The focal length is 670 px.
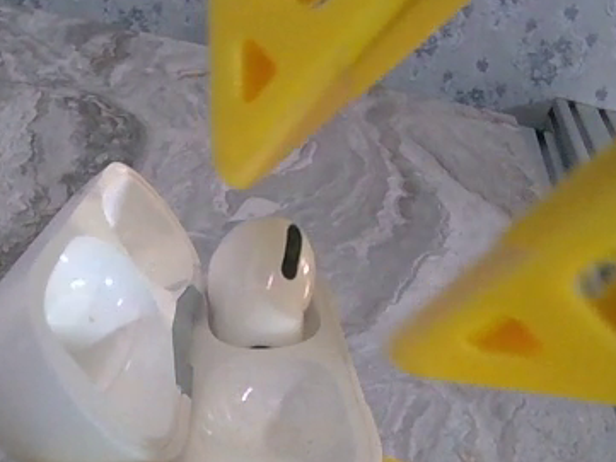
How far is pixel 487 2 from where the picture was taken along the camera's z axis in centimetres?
61.4

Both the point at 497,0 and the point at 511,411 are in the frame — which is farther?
the point at 497,0

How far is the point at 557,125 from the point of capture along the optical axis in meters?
0.634

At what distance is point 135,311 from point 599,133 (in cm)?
61.8

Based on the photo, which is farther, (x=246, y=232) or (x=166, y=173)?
(x=166, y=173)

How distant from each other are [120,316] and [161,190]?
351mm

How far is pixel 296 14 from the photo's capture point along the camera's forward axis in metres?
0.064

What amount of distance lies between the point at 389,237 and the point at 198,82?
214mm

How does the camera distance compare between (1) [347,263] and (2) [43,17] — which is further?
(2) [43,17]

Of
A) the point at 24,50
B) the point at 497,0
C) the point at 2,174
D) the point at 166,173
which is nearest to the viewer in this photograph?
the point at 2,174

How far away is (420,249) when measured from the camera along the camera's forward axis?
420mm

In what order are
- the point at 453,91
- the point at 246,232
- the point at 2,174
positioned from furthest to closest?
the point at 453,91
the point at 2,174
the point at 246,232

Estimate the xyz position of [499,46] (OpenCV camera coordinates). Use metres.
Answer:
(0.175, -0.170, 0.637)

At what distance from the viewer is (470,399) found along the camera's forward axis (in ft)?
1.084

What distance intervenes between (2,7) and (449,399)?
0.496 metres

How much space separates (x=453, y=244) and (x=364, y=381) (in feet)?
0.462

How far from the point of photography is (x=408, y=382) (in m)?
0.330

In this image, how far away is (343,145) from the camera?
502 millimetres

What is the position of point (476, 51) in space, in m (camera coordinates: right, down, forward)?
(0.156, -0.167, 0.643)

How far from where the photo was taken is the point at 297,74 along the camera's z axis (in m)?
0.065

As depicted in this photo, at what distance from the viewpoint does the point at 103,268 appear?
0.068 metres

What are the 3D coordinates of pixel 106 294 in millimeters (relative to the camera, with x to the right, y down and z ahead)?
(-20, 6, 66)

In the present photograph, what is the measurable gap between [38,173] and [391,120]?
28.5 cm
